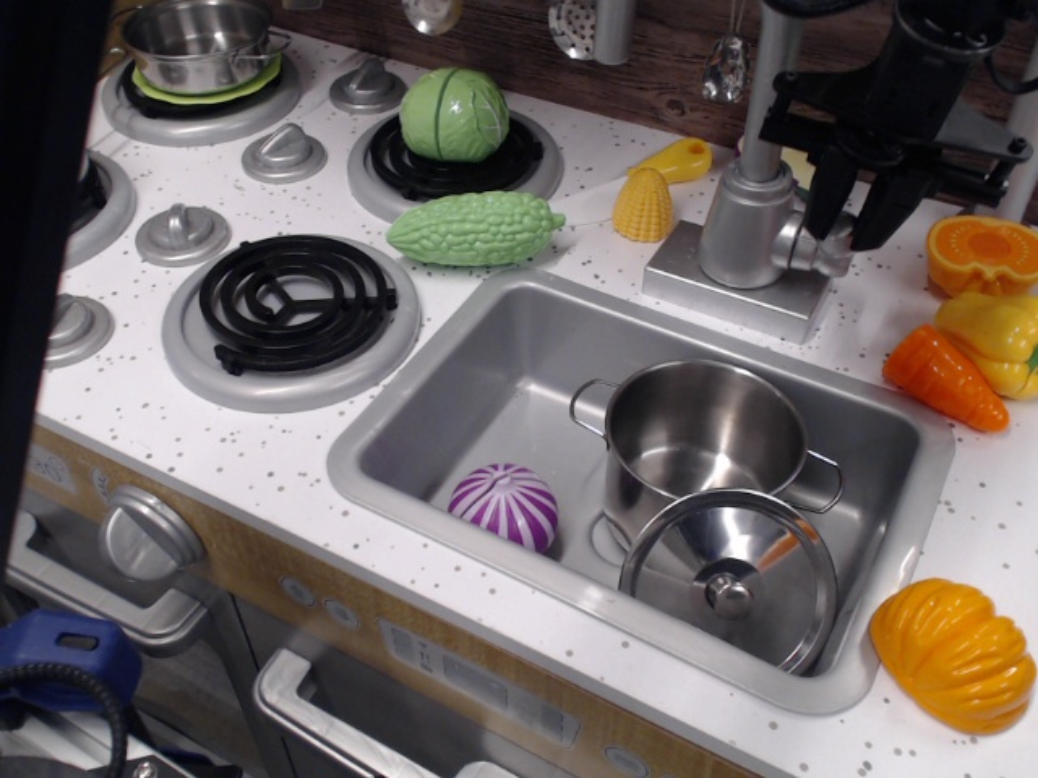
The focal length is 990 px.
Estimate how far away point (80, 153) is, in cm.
12.6
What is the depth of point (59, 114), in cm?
12.2
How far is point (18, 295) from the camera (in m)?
0.130
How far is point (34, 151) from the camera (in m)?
0.122
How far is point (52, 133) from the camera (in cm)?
12.2
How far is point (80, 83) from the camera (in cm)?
12.2
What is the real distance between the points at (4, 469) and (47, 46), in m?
0.061
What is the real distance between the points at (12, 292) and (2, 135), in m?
0.021
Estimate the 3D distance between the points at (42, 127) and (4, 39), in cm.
1.1
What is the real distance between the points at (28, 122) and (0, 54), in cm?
0.9
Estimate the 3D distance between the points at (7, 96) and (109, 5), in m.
0.016
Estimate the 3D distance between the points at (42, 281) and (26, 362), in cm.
1.2
